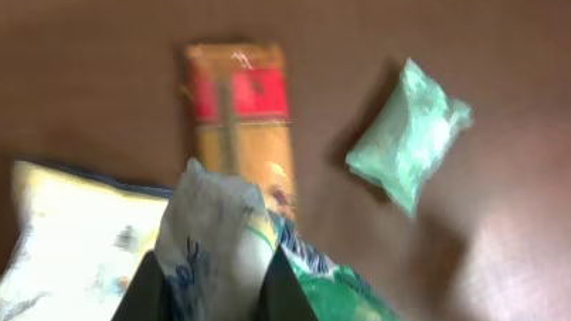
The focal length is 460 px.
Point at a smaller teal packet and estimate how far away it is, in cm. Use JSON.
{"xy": [396, 154], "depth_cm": 45.0}
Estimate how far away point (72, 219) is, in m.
0.381
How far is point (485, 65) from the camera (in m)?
0.524
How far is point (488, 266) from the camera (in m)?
0.490
